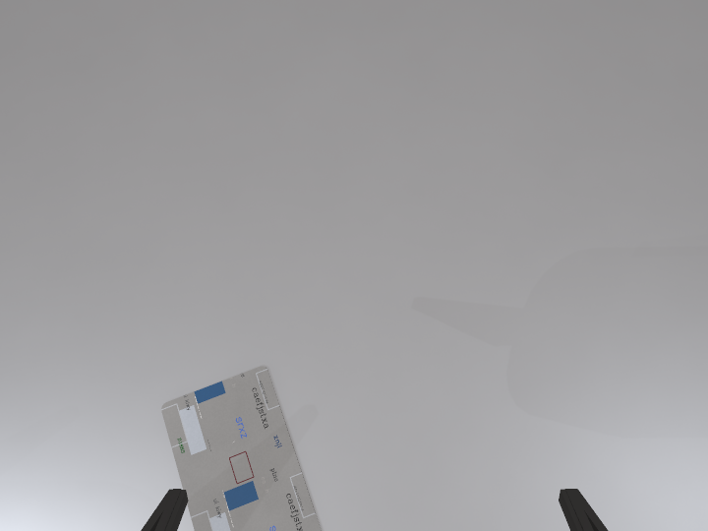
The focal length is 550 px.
Q1. Pick the nearer of the spot at (339, 171) and the card located at (238, 457).
A1. The card located at (238, 457).

Q2. What's the z-distance of the spot at (282, 235) from the camera?
A2. 28.6 cm.

Q3. how far is the spot at (352, 76) from the card located at (238, 457) in real life
A3. 21.2 cm.

Q4. Find the depth of the spot at (520, 491).
A4. 25.0 cm.

